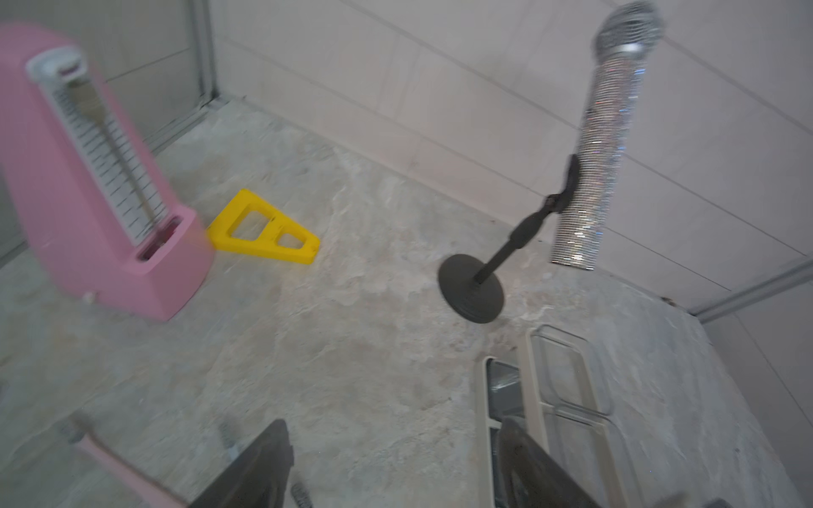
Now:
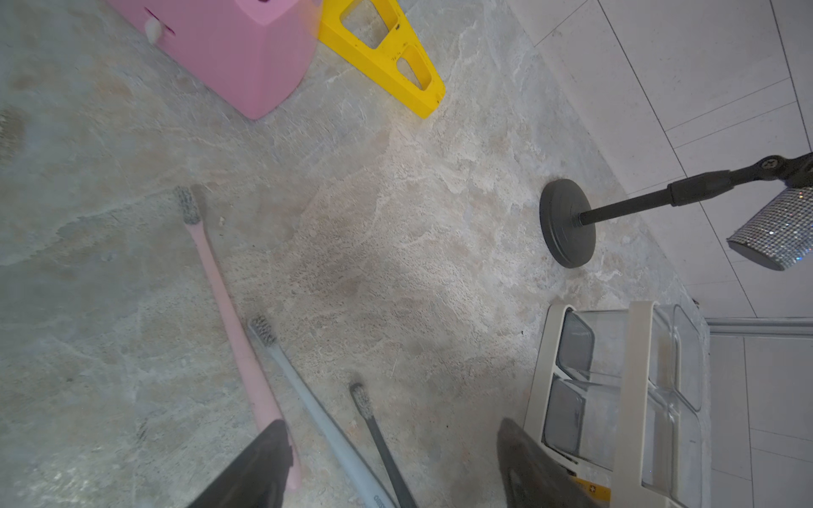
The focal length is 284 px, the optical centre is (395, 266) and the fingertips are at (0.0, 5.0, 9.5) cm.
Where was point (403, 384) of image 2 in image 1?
[324, 490]
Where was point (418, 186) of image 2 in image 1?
[312, 313]
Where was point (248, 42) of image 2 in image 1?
[139, 285]
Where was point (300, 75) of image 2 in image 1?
[200, 278]
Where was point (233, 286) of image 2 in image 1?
[151, 449]
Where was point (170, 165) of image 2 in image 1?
[103, 375]
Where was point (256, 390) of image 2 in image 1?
out of view
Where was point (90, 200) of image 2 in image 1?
[40, 422]
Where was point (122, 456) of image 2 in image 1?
out of view
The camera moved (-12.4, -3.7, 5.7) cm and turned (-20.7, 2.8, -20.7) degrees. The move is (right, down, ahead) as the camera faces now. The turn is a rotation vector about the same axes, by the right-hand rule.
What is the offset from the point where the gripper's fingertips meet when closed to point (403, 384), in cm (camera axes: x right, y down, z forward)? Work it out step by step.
Match in image 1: (324, 490)
Lens distortion: small
Corrected for the turn = (324, 490) rotated by (20.7, -2.8, 20.7) degrees = (275, 326)
Parallax in x = 275 - 403 = -128 px
Pixels from centre = 275 - 395 = -120 px
Depth = (focal length * move right - pixels from centre * move ahead) / parallax = (284 * (-12.4) - (-120) * 5.7) / (-128) = (-3521.6 - (-684)) / (-128) = -2837.6 / (-128) = 22.2 cm
Right of the camera ≈ 0.7 cm
Down from the camera ≈ 8.6 cm
From the fingertips = (right, down, depth) - fingertips = (0.7, 8.6, 22.2) - (0.0, 5.0, 9.5) = (0.7, 3.6, 12.7) cm
Between the fingers? no
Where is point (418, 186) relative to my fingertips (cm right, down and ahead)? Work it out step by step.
Match in image 1: (312, 313)
Lens distortion: small
Corrected for the turn = (312, 313) rotated by (20.7, -2.8, 20.7) degrees = (302, 175)
Parallax in x = 302 - 418 = -116 px
Pixels from centre = 302 - 395 = -93 px
Depth = (focal length * move right - pixels from centre * move ahead) / parallax = (284 * (-12.4) - (-93) * 5.7) / (-116) = (-3521.6 - (-530.1)) / (-116) = -2991.5 / (-116) = 25.8 cm
Right of the camera ≈ 2.1 cm
Down from the camera ≈ -6.9 cm
From the fingertips = (right, down, depth) - fingertips = (2.1, -6.9, 25.8) - (0.0, 5.0, 9.5) = (2.1, -11.9, 16.3) cm
Between the fingers? no
